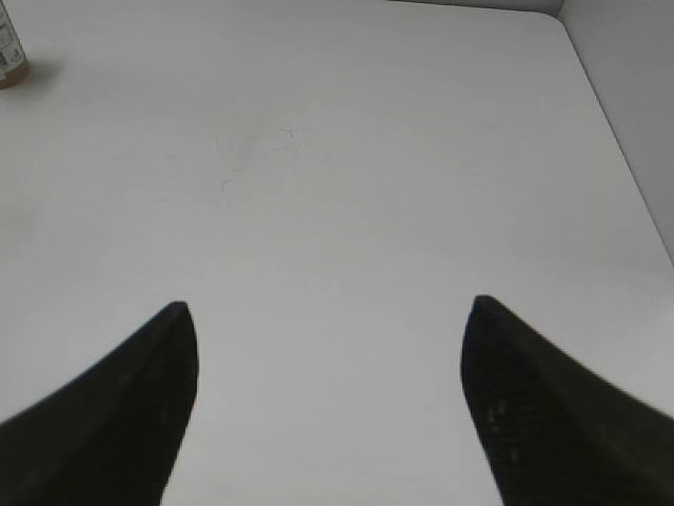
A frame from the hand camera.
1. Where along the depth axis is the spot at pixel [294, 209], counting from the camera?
40.9 cm.
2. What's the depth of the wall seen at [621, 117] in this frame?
48.4 cm.
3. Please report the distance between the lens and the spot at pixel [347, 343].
34.3 cm.
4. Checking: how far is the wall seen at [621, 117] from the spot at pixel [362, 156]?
24.8 cm.
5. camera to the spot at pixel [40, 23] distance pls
53.5 cm.
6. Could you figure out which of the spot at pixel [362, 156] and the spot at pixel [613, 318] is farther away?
The spot at pixel [362, 156].
